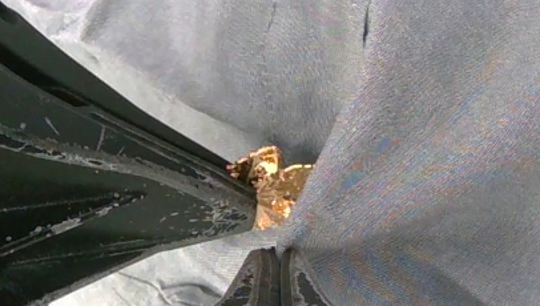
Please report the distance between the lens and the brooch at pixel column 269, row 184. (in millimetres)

160 millimetres

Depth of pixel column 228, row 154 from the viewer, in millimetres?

187 millimetres

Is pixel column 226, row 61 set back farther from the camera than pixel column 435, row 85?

Yes

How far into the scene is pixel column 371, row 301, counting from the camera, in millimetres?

156 millimetres

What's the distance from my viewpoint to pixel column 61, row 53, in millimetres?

134 millimetres

